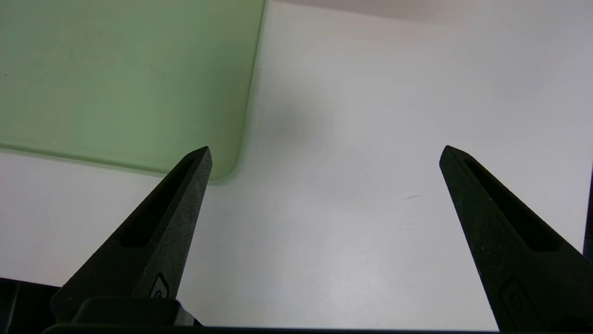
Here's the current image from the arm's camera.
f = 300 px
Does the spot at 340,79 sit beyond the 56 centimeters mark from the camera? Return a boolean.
false
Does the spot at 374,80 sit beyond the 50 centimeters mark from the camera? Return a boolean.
false
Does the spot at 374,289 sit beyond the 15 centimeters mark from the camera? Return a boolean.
true
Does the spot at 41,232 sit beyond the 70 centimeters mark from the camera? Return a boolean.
false
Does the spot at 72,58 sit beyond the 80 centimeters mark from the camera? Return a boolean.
false
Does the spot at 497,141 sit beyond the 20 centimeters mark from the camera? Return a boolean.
true
